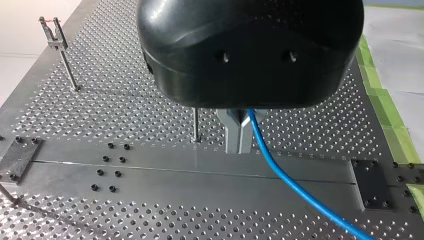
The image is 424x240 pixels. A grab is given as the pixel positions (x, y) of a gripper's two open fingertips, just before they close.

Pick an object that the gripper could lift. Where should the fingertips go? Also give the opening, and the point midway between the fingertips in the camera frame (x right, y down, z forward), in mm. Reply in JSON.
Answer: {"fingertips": [[39, 35], [67, 29]], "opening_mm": 52, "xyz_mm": [-304, -178, 577]}

